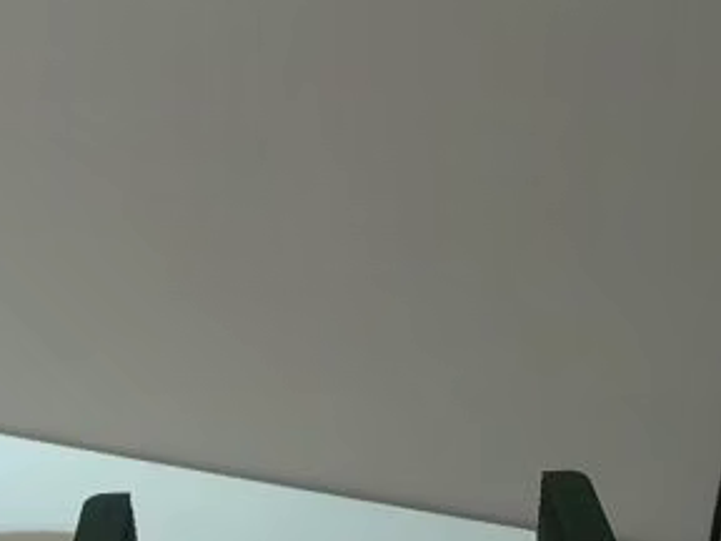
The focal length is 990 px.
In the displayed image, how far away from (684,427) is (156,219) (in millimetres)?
230

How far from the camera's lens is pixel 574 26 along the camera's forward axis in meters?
0.341

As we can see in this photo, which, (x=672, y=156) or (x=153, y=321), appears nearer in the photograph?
(x=672, y=156)

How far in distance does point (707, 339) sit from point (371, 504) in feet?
0.533

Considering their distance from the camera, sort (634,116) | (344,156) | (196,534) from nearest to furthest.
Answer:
1. (634,116)
2. (344,156)
3. (196,534)

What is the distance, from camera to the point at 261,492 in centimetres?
45.0

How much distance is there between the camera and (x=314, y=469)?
45.0 centimetres

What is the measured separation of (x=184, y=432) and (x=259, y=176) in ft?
0.447

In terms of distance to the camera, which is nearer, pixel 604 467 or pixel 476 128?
pixel 476 128

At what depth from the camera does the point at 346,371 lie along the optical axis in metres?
0.424

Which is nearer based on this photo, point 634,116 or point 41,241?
point 634,116

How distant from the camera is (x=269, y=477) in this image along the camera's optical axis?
0.459 meters

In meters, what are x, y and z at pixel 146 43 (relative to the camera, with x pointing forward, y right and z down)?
(0.381, -0.084, -0.089)

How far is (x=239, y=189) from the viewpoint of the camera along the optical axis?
1.309ft

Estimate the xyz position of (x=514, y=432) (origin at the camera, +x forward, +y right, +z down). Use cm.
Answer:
(41.7, 6.3, 6.7)

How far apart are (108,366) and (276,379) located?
8.2cm

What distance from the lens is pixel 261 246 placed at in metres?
0.408

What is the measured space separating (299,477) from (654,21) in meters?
0.250

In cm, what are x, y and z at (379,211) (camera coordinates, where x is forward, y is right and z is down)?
(38.9, 0.7, -2.3)

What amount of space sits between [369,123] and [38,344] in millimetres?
197

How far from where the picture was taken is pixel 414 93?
36.5 centimetres

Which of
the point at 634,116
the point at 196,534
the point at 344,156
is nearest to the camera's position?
the point at 634,116

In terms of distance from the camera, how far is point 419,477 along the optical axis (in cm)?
43.9
